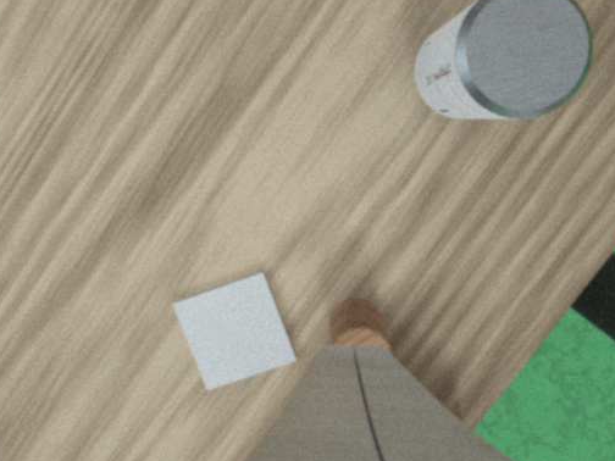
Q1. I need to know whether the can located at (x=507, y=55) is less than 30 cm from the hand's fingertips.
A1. yes

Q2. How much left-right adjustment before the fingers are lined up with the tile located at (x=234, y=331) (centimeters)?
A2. 7.0 left

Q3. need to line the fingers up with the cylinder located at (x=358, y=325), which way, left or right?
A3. right

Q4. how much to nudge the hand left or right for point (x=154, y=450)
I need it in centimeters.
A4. 13.5 left

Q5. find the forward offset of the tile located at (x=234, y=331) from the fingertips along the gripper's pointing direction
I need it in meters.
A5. 0.254

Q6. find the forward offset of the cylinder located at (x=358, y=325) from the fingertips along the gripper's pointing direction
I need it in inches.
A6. 8.1

